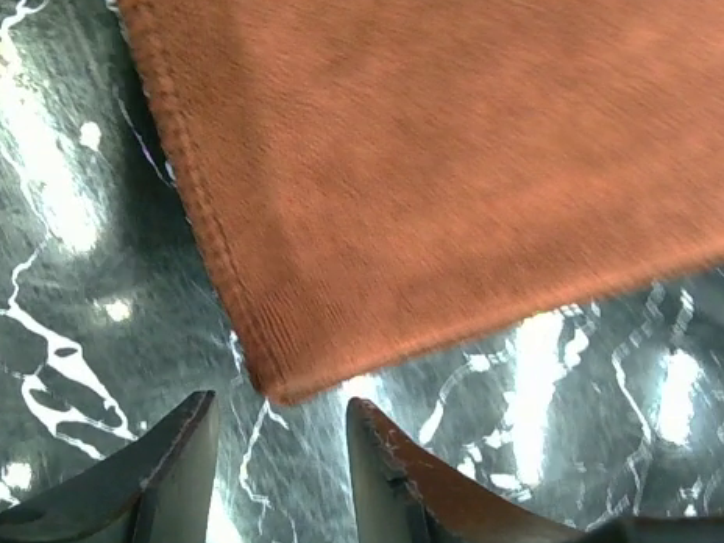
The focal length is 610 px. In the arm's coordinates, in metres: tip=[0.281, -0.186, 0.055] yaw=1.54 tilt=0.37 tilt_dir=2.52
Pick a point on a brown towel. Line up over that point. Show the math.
Brown towel: pixel (428, 150)
Where the gripper would land: (265, 363)
Error right in the image ≈ 0.044 m
Error up in the image ≈ 0.053 m
Image right, in the arm's axes = (cos(yaw), sin(yaw)) = (cos(1.54), sin(1.54)) = (0.031, 1.000)
Image up, in the arm's axes = (-sin(yaw), cos(yaw)) = (-1.000, 0.031)
Move = error right * image right + error up * image up = 0.044 * (0.031, 1.000) + 0.053 * (-1.000, 0.031) = (-0.052, 0.046) m
Goal = tip + move = (0.281, -0.186) + (-0.052, 0.046) = (0.229, -0.140) m
Length of the move = sqrt((-0.052)^2 + 0.046^2) = 0.069 m
Lined up already (within 0.02 m)? 0.069 >= 0.02, so no
